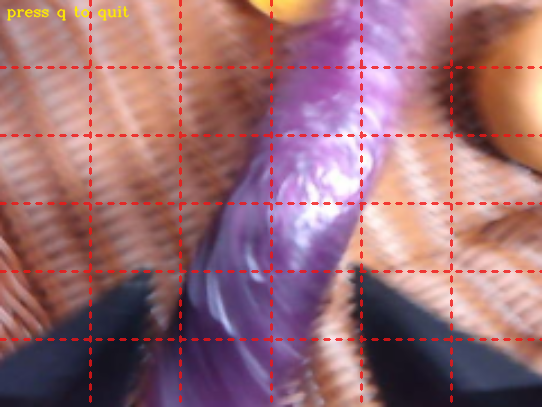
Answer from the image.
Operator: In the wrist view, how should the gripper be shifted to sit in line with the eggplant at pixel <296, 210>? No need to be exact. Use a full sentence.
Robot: To line the gripper up with the eggplant at pixel <296, 210>, it should move 9 mm to the right and 27 mm up.
